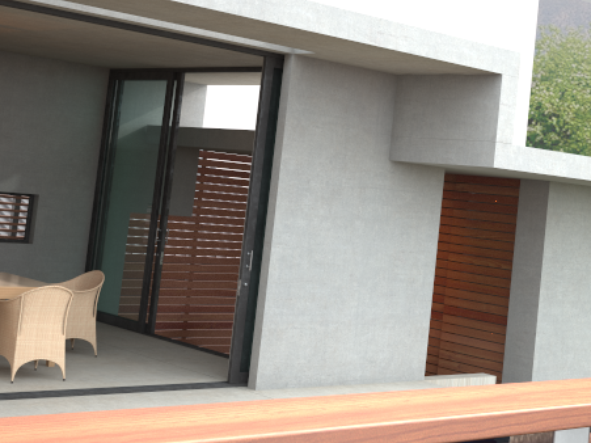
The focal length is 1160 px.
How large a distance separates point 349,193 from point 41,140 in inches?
194

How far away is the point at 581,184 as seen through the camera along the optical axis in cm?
1406

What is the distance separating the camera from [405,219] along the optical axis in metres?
12.5

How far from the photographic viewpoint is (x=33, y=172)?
594 inches

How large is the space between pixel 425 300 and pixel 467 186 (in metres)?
3.05

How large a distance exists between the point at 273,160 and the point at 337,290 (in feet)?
5.05

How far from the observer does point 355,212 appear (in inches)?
475

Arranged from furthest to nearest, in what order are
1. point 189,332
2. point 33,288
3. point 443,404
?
point 189,332, point 33,288, point 443,404

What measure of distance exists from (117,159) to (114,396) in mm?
5287

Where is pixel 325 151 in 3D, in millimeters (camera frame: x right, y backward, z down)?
(304, -11748, -708)

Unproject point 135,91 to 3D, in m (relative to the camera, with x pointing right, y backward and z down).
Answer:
(-2.03, -15.11, -1.68)

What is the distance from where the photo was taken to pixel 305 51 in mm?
11216

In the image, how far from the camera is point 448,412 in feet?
4.63

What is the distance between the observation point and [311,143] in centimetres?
1162

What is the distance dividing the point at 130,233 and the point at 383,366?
4088mm

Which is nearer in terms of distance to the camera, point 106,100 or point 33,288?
point 33,288

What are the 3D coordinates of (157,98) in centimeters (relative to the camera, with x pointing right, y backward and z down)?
(-170, -1469, -154)

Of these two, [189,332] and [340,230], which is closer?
[340,230]

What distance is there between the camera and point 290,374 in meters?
11.7

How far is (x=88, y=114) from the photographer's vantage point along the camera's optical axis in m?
15.5

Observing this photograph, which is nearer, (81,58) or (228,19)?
(228,19)

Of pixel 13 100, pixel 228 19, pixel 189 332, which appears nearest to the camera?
pixel 228 19

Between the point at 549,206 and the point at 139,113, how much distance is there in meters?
5.31
